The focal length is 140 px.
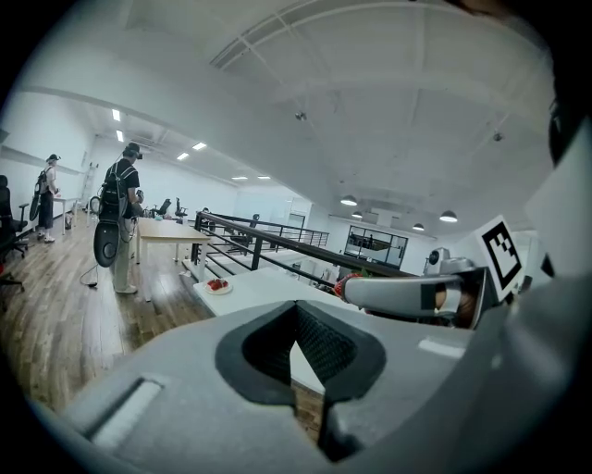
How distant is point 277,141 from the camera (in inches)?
115.85

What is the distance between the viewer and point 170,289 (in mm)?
1415

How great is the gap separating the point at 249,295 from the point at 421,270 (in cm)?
931.7

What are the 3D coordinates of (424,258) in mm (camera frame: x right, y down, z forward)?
(7185, 1334, 6113)

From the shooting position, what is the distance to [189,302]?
134.9 centimetres

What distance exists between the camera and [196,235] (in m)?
1.56

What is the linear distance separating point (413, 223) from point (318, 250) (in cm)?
799.9

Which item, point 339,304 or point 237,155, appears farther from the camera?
point 237,155

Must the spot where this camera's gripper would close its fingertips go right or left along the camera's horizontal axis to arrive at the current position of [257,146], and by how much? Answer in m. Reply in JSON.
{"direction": "left", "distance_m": 0.814}

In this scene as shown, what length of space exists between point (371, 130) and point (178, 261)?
5.08 meters

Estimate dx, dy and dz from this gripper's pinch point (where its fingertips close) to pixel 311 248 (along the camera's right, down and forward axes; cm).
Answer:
(11.4, 5.2, 95.2)

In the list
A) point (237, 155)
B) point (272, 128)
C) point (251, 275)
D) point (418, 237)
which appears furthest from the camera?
point (418, 237)

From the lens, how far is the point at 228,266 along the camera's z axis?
8.617ft

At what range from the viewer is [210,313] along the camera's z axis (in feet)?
4.30

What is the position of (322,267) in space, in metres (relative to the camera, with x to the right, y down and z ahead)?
(1.812, 2.166, 9.145)

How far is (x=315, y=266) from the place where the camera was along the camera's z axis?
9.21 meters

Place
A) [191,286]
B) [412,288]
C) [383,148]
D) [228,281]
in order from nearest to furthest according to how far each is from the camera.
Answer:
[412,288]
[228,281]
[191,286]
[383,148]

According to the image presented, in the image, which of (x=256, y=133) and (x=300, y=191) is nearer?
(x=256, y=133)

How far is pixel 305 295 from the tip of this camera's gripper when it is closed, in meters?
0.77

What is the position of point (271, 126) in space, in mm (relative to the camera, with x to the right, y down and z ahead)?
(-531, -2421, 2630)

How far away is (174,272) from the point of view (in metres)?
1.81

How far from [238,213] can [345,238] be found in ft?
19.36

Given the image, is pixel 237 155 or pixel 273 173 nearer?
pixel 237 155

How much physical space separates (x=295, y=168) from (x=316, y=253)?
11.696ft

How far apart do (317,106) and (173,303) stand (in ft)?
13.72

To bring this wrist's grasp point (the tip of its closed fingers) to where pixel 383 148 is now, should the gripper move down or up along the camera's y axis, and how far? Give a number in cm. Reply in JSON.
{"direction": "up", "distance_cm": 240.8}

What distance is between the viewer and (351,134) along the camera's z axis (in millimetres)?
2960
